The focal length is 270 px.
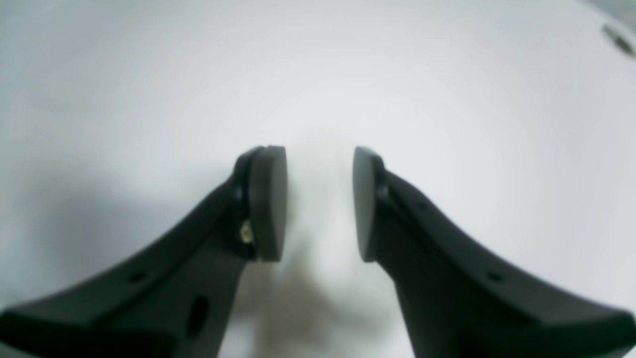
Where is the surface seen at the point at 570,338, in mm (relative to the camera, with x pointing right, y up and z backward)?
(37, -24, -39)

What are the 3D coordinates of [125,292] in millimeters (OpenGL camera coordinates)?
(-36, -21, -50)

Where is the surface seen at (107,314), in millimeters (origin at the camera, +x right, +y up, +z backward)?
(-35, -22, -44)

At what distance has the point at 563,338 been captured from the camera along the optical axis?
40mm

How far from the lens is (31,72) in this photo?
0.183 meters

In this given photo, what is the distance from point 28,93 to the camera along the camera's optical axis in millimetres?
177

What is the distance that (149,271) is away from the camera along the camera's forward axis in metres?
0.057

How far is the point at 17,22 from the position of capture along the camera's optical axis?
191 mm

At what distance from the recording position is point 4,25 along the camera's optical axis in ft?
0.617

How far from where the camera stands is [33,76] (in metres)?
0.182

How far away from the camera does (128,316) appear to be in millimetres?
47

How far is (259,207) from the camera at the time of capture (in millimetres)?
86
